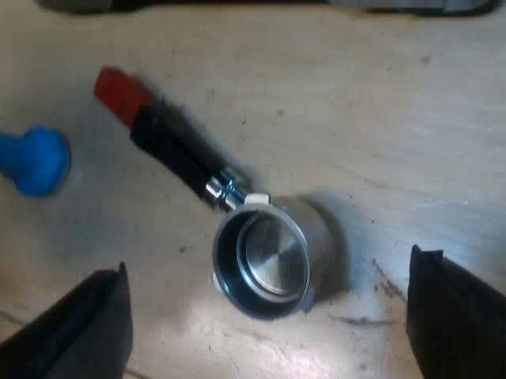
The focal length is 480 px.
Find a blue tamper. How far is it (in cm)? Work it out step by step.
Location: (35, 162)
Edge pixels: (35, 126), (35, 196)
Size in pixels = 196 - 126 = 70 px
Real size ~ 5.2 cm
Distance from the camera = focal length * real size / size in pixels = 480 * 5.2 / 70 = 35.7 cm
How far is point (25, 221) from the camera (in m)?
0.373
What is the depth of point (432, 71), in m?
0.259
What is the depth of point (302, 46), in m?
0.294
